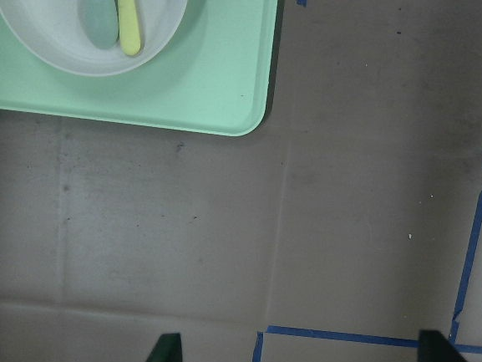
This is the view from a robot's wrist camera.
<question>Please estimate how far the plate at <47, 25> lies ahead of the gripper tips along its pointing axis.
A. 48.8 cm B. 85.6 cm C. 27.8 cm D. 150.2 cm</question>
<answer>C. 27.8 cm</answer>
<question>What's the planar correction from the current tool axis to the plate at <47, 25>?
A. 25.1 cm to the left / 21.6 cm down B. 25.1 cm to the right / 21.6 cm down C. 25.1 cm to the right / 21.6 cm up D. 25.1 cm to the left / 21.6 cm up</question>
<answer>D. 25.1 cm to the left / 21.6 cm up</answer>
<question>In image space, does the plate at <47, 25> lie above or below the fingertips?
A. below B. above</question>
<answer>B. above</answer>
